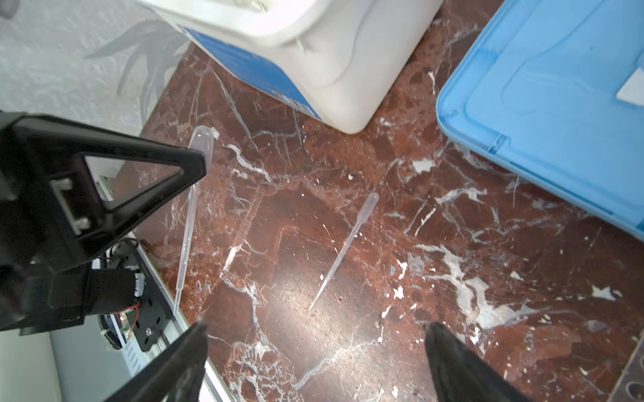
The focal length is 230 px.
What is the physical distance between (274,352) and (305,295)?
73 millimetres

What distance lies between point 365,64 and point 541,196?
0.184 meters

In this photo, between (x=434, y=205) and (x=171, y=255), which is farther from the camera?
(x=171, y=255)

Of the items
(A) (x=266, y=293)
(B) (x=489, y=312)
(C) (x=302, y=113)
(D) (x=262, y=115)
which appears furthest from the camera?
(D) (x=262, y=115)

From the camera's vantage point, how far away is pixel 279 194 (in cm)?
30.9

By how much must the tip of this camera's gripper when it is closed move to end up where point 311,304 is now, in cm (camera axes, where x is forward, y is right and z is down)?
(16.5, -0.1, 5.8)

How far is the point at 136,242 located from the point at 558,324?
577mm

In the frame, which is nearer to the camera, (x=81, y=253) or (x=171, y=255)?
(x=81, y=253)

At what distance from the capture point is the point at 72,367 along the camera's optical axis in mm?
427

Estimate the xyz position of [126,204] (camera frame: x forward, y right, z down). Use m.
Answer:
(0.141, -0.116, 0.001)

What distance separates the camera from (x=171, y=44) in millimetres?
526

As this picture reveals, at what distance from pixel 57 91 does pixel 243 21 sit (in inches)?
21.75

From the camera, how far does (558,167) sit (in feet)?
0.616

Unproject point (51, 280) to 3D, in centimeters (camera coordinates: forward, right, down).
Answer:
(27.3, -31.6, 8.8)

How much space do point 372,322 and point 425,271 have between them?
71mm

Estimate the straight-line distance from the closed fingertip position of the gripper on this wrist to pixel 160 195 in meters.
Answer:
0.124

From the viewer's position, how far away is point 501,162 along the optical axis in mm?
196

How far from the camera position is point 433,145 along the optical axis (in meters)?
0.238

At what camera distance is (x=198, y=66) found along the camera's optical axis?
1.509 ft

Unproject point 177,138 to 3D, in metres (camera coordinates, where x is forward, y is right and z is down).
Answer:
(0.440, -0.264, -0.117)

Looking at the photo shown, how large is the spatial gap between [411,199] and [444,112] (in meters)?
0.091

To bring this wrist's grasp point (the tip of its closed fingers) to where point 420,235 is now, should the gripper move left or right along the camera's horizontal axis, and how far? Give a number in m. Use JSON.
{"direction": "right", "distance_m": 0.107}

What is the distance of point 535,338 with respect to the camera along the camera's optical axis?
177 millimetres

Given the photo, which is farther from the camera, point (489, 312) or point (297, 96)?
point (297, 96)

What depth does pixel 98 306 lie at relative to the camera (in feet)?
1.059

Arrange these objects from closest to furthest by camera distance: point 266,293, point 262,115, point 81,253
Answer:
point 81,253 → point 266,293 → point 262,115

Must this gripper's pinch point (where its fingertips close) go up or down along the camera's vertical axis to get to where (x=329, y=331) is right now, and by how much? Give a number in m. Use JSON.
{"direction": "down", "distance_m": 0.080}
